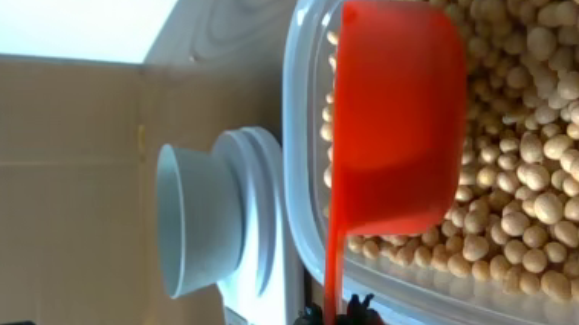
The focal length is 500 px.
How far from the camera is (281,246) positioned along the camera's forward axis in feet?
1.14

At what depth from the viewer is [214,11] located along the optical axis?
0.58 m

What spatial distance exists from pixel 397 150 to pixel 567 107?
0.05 m

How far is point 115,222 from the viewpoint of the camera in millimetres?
1127

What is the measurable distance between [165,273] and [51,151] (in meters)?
0.78

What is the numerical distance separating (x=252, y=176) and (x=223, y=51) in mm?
238

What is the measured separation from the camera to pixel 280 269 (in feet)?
1.15

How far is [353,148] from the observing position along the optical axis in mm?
106

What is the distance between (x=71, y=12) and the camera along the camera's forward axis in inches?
32.94

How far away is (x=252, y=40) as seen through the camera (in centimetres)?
45.9

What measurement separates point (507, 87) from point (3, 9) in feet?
2.93

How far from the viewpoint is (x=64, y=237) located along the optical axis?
3.560ft

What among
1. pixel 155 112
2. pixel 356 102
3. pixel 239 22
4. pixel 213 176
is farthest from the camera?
pixel 155 112

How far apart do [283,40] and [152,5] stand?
484 millimetres

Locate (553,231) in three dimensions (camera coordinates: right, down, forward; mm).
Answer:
(67, 17, 120)

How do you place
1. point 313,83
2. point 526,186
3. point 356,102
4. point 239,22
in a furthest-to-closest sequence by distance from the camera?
point 239,22, point 313,83, point 526,186, point 356,102

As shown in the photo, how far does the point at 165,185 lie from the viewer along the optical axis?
438mm

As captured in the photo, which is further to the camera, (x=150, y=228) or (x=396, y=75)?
(x=150, y=228)

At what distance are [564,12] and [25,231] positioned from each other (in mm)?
1137

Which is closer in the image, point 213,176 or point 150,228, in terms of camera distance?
point 213,176

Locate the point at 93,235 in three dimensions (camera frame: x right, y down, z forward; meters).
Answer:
(-0.425, 0.161, 1.108)

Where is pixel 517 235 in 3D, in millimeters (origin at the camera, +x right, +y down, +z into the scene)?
(61, 20, 129)

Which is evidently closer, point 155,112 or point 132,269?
point 155,112
